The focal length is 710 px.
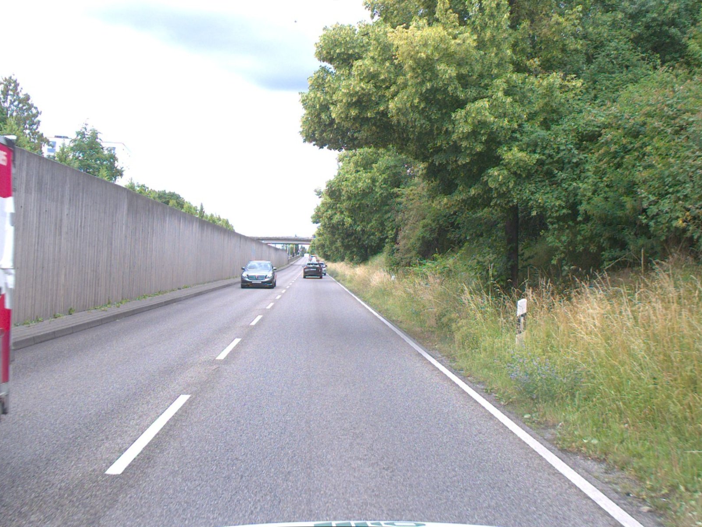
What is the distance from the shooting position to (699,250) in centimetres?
1012

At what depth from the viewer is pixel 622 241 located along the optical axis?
12361 mm

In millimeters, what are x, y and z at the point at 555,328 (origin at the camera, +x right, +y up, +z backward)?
(2685, -817, -9392)

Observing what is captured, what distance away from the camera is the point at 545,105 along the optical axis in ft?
41.9

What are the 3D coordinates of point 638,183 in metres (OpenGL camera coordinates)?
(4.26, 1.13, -10.60)

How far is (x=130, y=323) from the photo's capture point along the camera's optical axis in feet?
55.5

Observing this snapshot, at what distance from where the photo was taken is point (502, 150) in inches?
502

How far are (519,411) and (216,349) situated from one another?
6.27 metres

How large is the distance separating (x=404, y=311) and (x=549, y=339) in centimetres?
1136

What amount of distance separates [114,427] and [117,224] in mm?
14572

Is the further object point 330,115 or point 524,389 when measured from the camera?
point 330,115

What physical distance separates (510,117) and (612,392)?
23.8 ft

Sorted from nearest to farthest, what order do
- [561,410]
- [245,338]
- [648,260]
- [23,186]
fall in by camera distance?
[23,186], [561,410], [648,260], [245,338]

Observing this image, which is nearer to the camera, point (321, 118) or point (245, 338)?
point (245, 338)

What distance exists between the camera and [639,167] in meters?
11.4

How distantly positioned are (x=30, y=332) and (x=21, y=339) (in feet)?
0.68

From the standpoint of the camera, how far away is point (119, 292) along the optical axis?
20.4 meters

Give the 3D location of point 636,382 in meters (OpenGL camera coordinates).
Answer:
(2.71, -1.07, -6.80)

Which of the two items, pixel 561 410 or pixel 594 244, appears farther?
pixel 594 244

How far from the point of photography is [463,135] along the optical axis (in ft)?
41.4

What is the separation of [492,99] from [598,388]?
6.97m

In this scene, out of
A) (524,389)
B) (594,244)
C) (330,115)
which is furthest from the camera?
(330,115)

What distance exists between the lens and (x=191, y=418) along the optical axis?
6.83 metres
